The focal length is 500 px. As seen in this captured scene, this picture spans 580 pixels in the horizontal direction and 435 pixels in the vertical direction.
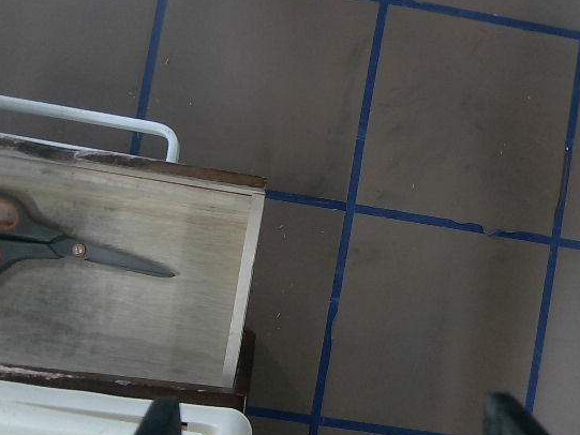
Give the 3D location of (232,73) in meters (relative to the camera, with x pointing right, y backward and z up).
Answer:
(-0.064, -0.555, 0.160)

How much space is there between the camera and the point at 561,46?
0.573 m

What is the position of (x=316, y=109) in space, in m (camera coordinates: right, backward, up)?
(0.030, -0.558, 0.120)

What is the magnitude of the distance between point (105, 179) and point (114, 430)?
18.0 cm

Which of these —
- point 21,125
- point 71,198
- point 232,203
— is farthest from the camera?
point 21,125

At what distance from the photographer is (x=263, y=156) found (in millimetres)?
554

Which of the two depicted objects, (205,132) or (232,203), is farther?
(205,132)

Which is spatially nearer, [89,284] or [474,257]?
[89,284]

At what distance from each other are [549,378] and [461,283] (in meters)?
0.149

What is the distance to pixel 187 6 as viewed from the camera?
1.821 ft

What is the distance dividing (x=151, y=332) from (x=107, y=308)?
42 millimetres

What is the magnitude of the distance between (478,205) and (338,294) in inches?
7.41

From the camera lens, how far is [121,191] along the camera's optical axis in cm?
41.1

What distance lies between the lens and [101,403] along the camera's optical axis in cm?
31.2

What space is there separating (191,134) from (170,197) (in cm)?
17.6

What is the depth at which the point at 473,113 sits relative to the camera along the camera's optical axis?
56.6 cm

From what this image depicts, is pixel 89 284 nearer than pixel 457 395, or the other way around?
pixel 89 284

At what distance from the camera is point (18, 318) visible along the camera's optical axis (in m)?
0.410

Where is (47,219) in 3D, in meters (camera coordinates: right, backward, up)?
(-0.205, -0.420, -0.001)

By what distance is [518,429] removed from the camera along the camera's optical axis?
122mm

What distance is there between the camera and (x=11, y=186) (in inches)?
16.58

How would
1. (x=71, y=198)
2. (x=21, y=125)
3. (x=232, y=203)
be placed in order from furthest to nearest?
1. (x=21, y=125)
2. (x=71, y=198)
3. (x=232, y=203)

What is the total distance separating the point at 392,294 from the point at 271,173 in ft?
0.627
